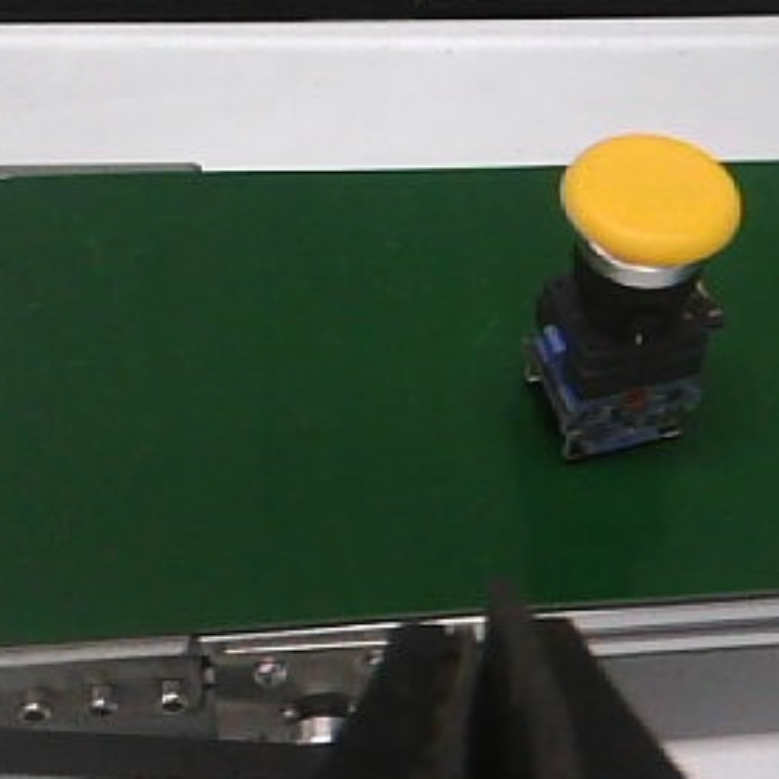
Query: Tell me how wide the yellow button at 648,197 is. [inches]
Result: Somewhere near 1.5 in.
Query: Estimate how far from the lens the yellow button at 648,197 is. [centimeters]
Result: About 28.8 cm from the camera.
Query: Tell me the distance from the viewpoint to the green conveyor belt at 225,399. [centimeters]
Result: Looks like 34.1 cm.
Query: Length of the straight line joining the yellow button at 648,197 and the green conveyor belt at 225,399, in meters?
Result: Just about 0.120 m.
